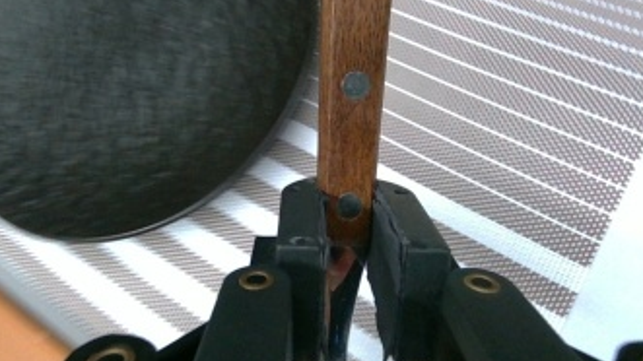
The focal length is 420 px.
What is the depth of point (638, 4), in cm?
20.0
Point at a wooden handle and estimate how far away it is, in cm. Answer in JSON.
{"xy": [340, 80], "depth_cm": 8.3}
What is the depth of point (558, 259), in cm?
17.3
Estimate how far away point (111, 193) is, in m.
0.201
